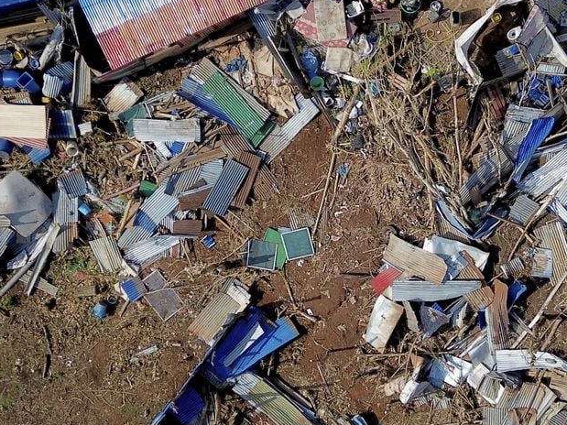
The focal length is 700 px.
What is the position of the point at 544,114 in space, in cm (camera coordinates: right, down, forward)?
(561, -212, 1460)

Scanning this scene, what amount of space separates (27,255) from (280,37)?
7444mm

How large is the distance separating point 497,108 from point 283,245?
5.62 meters

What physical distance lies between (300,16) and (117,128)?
4801 millimetres

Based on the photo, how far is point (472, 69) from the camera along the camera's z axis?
14.5 meters

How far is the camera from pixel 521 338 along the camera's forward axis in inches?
605

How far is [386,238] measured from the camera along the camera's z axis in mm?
15630

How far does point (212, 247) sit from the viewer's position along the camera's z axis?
52.8 ft

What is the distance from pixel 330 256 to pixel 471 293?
10.6 ft

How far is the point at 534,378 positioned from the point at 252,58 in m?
9.67

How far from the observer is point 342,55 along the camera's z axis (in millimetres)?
15139

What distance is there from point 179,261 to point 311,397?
14.2ft

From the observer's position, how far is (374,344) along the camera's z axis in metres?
15.7

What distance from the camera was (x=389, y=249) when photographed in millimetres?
15474

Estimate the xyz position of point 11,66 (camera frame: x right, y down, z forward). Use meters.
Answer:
(-5.87, -3.19, 15.83)

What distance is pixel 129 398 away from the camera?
16.1 meters

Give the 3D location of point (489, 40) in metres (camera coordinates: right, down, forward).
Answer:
(4.50, -3.75, 14.88)

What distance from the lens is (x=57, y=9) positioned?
15.3 meters
